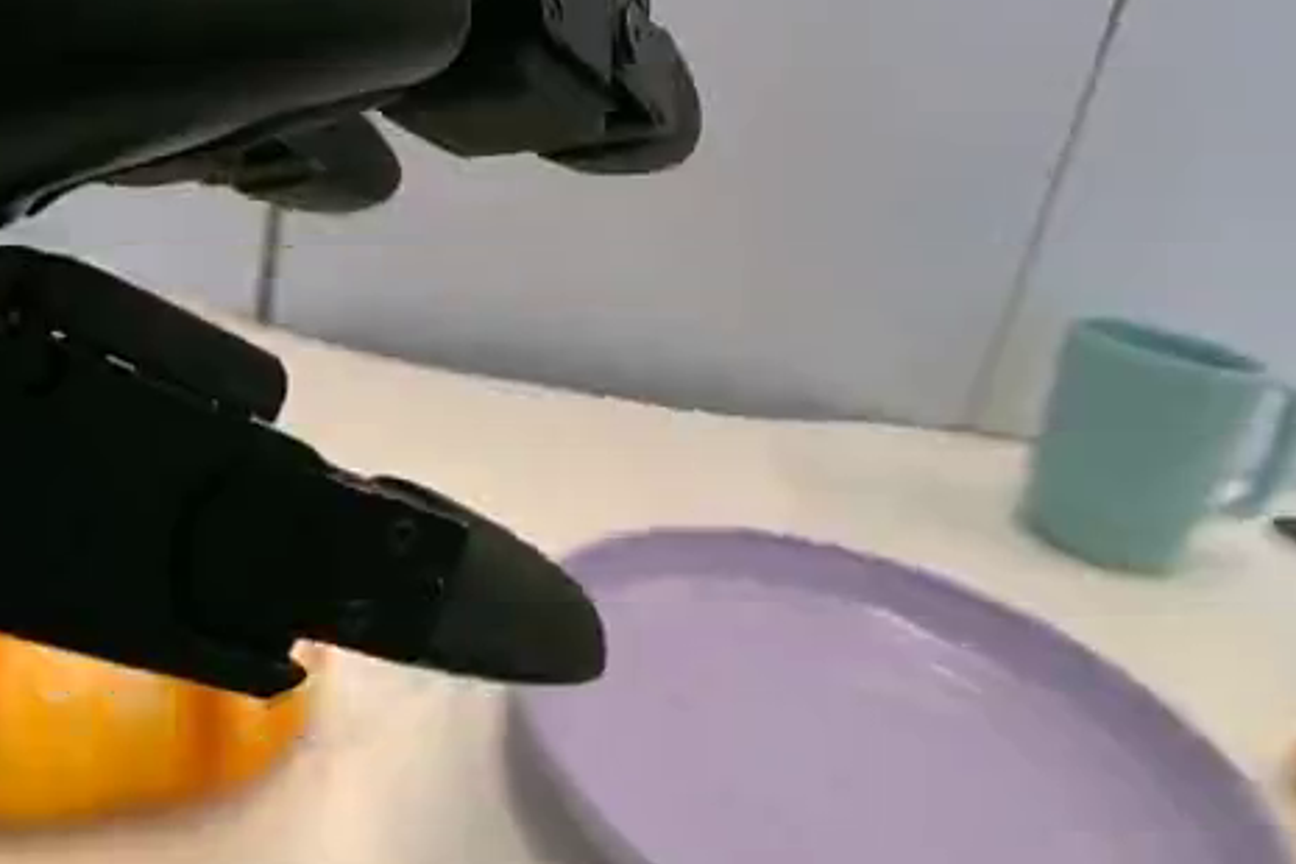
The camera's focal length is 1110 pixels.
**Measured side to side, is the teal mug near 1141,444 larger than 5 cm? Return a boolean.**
True

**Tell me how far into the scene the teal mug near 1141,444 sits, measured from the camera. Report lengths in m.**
0.451 m

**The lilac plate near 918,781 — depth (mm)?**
298 mm

